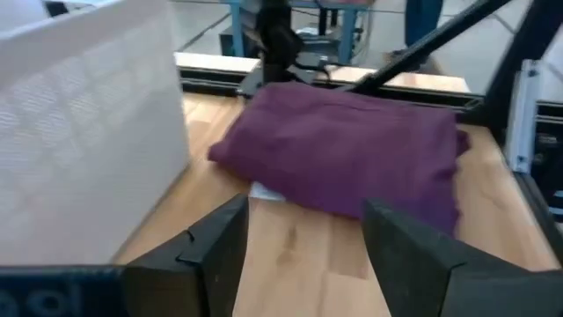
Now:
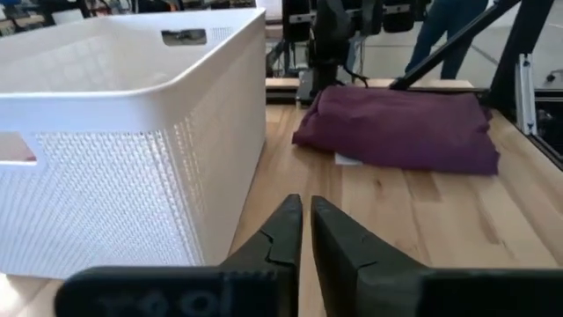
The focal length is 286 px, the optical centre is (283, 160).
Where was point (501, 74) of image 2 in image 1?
[500, 82]
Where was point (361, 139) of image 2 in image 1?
[283, 169]
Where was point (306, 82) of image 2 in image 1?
[260, 68]
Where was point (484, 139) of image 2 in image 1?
[443, 189]
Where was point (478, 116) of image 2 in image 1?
[445, 152]
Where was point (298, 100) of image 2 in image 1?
[240, 94]
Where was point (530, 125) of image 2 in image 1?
[521, 158]
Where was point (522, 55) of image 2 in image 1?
[527, 61]
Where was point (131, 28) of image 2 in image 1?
out of view
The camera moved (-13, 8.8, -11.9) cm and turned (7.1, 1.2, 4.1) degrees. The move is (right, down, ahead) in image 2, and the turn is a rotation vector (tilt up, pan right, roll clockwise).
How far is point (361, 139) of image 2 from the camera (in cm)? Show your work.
Same point in image 1: (283, 169)
Lens distortion: small
Without the rotation = (283, 169) rotated by (-7.1, -1.2, -4.1) degrees = (279, 205)
Parallax in x = 279 - 361 = -82 px
Pixels from centre = 279 - 283 = -4 px
Depth = (focal length * move right - pixels from centre * move ahead) / parallax = (286 * (-13) - (-4) * (-11.9)) / (-82) = (-3718 - 47.6) / (-82) = -3765.6 / (-82) = 45.9 cm
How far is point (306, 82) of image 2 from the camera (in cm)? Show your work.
Same point in image 1: (260, 68)
Lens distortion: small
Without the rotation = (260, 68) rotated by (-7.1, -1.2, -4.1) degrees = (250, 108)
Parallax in x = 250 - 306 = -56 px
Pixels from centre = 250 - 283 = -33 px
Depth = (focal length * move right - pixels from centre * move ahead) / parallax = (286 * (-13) - (-33) * (-11.9)) / (-56) = (-3718 - 392.7) / (-56) = -4110.7 / (-56) = 73.4 cm
